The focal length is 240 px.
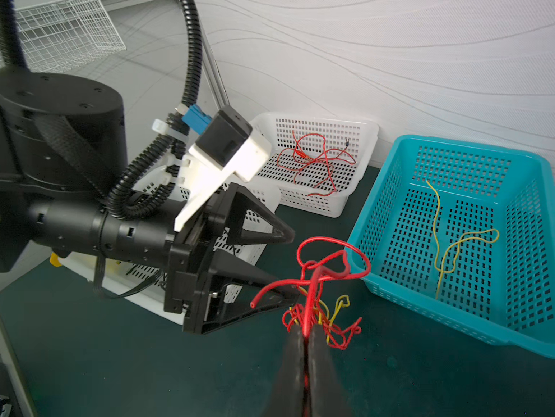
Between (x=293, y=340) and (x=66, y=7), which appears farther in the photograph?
(x=66, y=7)

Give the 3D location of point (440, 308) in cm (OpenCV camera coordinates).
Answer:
(19.2, 11.0, 26.7)

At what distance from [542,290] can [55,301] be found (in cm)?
83.0

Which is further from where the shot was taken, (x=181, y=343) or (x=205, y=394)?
(x=181, y=343)

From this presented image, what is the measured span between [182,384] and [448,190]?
59.8 centimetres

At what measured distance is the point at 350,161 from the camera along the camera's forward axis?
2.070 ft

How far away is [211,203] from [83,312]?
0.460 metres

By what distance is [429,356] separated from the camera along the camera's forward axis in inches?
12.88

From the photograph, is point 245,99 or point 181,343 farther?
point 245,99

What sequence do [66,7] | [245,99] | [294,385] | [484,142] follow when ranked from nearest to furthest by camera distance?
1. [294,385]
2. [484,142]
3. [66,7]
4. [245,99]

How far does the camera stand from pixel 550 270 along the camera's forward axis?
0.271 metres

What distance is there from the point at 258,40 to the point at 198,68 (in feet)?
1.884

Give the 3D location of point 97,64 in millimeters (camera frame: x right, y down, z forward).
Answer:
(-421, -320, 620)

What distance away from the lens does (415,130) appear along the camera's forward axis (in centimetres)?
50.4

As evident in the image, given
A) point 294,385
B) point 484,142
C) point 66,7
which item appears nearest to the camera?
point 294,385

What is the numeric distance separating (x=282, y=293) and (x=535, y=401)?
35.5 centimetres

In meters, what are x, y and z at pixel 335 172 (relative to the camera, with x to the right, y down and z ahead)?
(0.155, -0.088, 0.619)

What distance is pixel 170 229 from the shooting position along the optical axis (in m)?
0.205

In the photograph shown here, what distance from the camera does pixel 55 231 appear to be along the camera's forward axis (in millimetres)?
193

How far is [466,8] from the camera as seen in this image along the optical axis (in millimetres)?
332

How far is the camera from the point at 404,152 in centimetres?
50.2

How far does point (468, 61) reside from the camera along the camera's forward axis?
1.210 feet

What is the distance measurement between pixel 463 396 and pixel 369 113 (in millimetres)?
510
